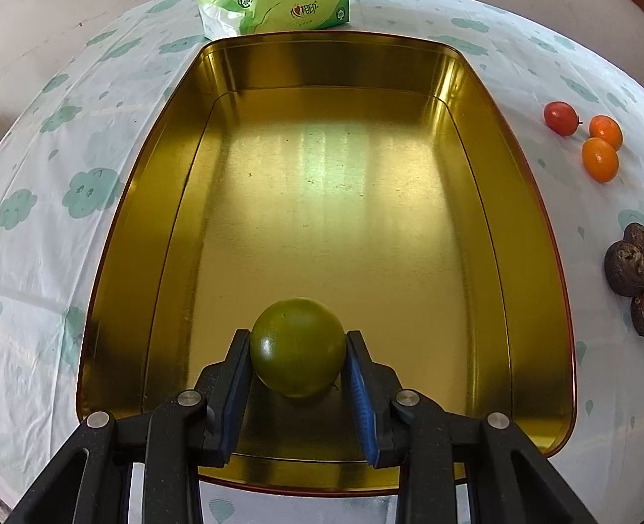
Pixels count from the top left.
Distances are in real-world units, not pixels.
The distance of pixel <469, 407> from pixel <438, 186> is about 121 mm.
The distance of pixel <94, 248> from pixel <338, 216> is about 148 mm.
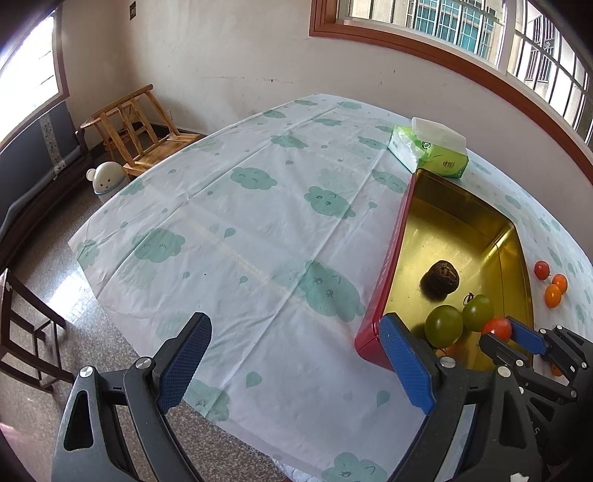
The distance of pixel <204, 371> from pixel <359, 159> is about 351 mm.
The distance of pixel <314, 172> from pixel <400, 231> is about 167 mm.
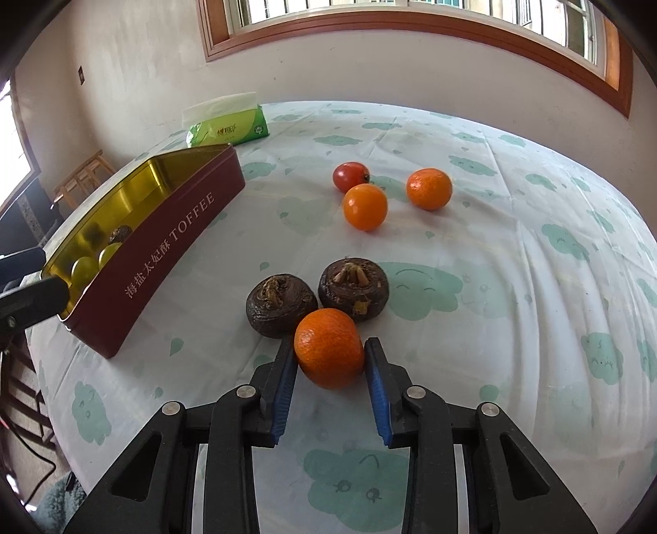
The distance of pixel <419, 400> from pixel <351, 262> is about 87 mm.
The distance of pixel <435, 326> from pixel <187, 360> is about 152 mm.
